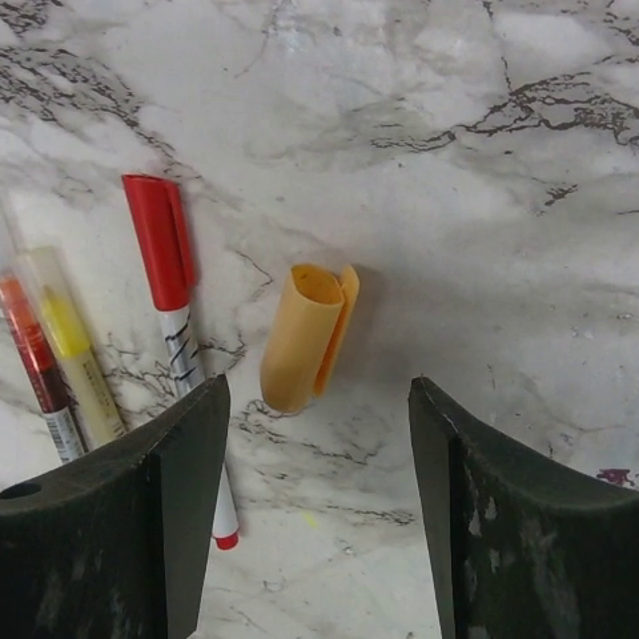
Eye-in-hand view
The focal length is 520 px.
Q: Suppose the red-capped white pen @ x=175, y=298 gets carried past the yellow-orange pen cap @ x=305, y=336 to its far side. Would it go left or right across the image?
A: right
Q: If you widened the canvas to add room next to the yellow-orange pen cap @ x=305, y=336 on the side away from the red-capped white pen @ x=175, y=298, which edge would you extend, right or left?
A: right
